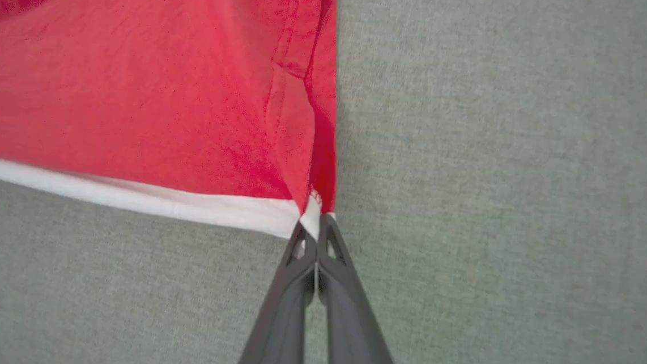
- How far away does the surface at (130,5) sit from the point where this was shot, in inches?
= 6.2
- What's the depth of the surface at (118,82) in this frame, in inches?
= 5.8
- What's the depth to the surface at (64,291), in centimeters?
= 13.6
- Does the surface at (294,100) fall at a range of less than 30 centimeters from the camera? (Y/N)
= Y
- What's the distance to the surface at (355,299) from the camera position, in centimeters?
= 6.7
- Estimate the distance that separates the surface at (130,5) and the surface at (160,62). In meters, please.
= 0.047
